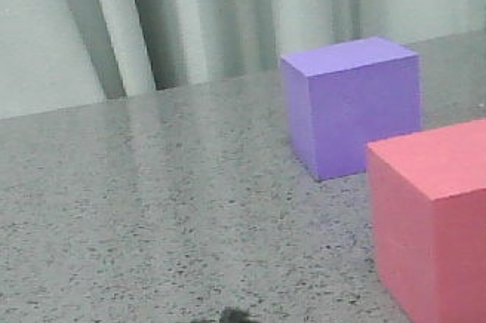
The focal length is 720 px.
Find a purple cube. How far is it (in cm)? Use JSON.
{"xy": [351, 92], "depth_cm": 38.0}
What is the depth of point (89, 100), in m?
0.64
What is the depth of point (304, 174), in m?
0.41
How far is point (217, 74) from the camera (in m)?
0.66
